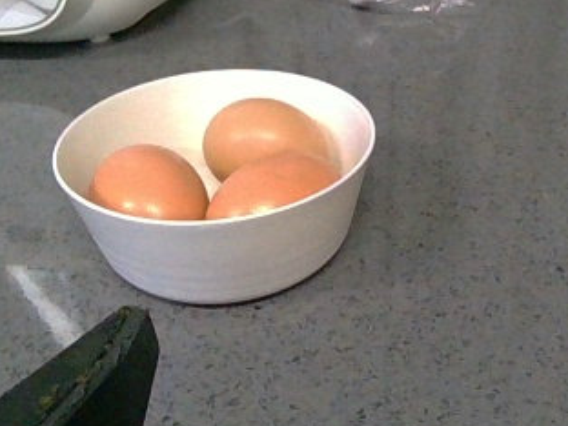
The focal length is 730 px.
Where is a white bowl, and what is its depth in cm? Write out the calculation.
Pixel: (221, 259)
Edges: (62, 186), (359, 186)
Apparent size = 359 - 62 = 297 px
Actual size ≈ 10.3 cm
Depth = focal length * actual size / apparent size = 730 * 10.3 / 297 = 25.3 cm
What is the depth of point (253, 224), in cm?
22.9
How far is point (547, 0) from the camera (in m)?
0.575
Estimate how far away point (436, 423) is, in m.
0.218
